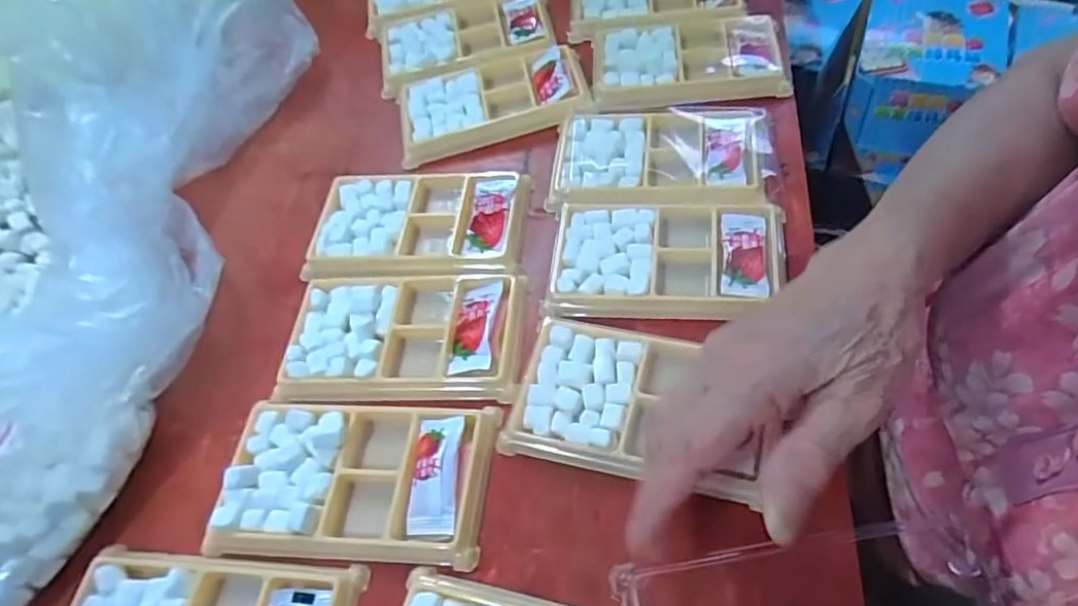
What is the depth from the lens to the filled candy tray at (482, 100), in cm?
44.5
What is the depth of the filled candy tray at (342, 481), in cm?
31.6
